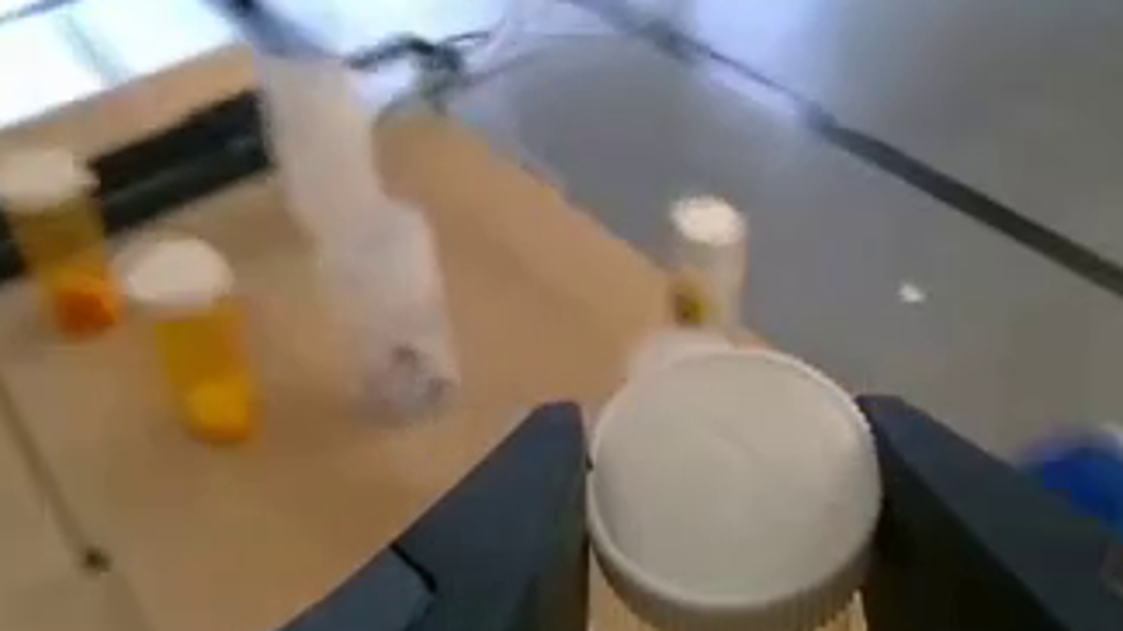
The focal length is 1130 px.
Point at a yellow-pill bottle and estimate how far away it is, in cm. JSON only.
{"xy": [178, 282], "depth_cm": 30.5}
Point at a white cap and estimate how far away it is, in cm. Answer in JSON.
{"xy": [733, 448], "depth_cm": 9.5}
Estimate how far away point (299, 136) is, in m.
0.386
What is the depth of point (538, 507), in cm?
8.1
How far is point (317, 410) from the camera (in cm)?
34.9
